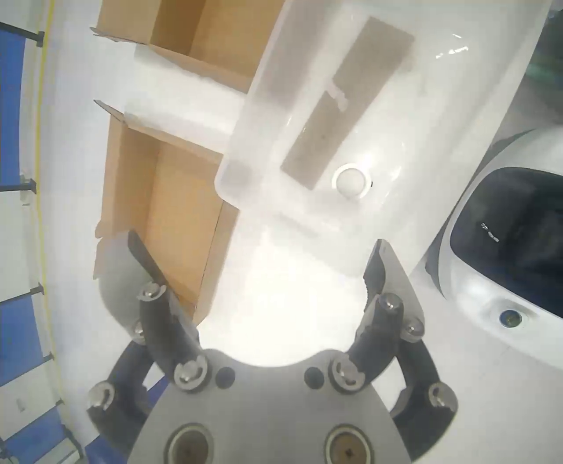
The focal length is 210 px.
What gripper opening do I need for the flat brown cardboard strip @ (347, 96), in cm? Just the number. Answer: 5.6
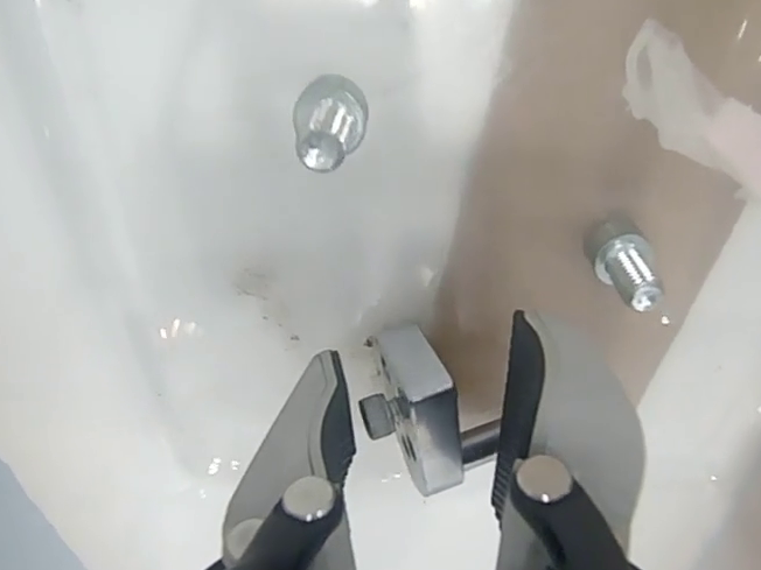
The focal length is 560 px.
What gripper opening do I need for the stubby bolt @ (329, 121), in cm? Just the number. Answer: 1.3
